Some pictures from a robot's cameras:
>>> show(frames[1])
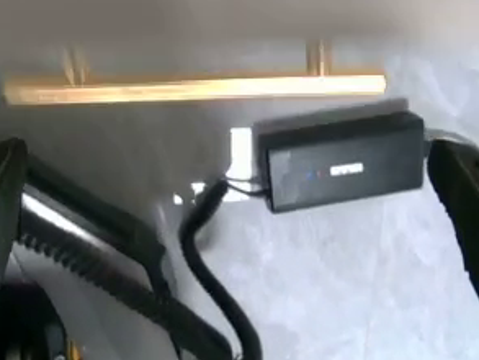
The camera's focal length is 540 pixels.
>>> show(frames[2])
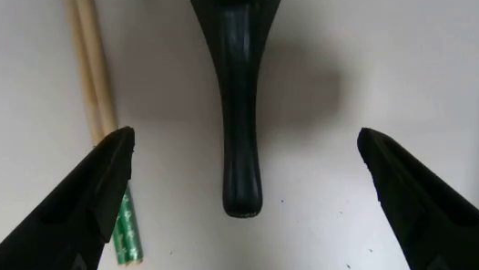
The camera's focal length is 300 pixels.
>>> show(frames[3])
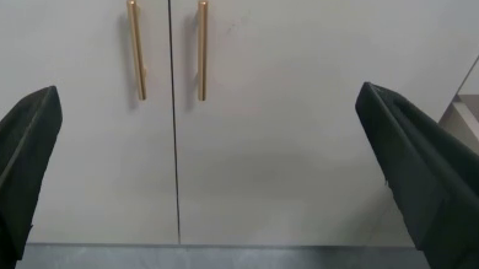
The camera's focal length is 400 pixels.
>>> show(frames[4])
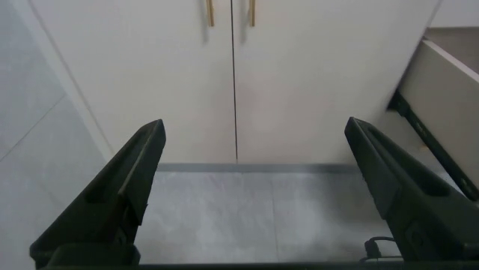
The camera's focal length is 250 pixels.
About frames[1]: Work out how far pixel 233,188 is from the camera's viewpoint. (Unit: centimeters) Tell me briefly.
Along the camera's viewing axis, pixel 233,188 is 72.9 cm out.
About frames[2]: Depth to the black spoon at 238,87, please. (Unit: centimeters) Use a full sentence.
The range from the camera to the black spoon at 238,87 is 12.4 cm.
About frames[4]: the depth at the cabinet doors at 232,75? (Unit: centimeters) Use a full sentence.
The cabinet doors at 232,75 appear at a camera distance of 59.9 cm.
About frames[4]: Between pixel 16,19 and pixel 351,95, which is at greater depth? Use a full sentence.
Between pixel 16,19 and pixel 351,95, the object deeper in the scene is pixel 351,95.
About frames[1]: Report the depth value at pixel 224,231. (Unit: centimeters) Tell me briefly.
The picture puts pixel 224,231 at a depth of 74.7 cm.
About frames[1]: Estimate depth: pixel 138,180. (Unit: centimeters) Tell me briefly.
Pixel 138,180 has a depth from the camera of 71.3 cm.
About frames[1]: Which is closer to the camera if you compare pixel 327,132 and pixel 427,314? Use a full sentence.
Between pixel 427,314 and pixel 327,132, the nearer to the camera turns out to be pixel 327,132.
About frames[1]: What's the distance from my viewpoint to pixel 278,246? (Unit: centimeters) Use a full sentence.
The estimated depth of pixel 278,246 from the camera is 77.0 cm.
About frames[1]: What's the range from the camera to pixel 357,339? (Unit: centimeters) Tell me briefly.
In camera coordinates, pixel 357,339 has a depth of 87.0 cm.
